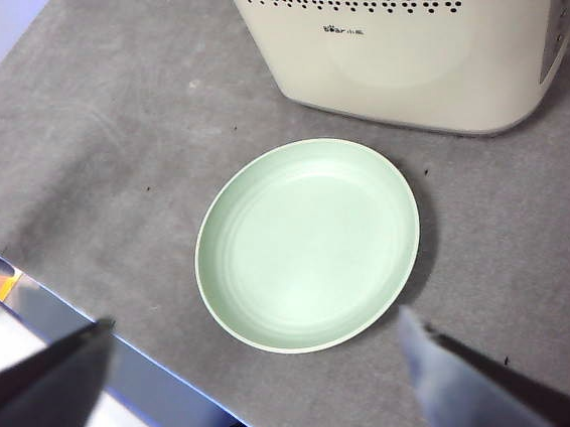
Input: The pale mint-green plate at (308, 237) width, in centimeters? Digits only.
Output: 19.8
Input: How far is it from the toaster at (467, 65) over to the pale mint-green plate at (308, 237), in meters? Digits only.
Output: 0.180
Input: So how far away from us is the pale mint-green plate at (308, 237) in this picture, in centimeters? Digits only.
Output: 40.7
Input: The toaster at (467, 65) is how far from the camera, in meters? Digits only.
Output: 0.311
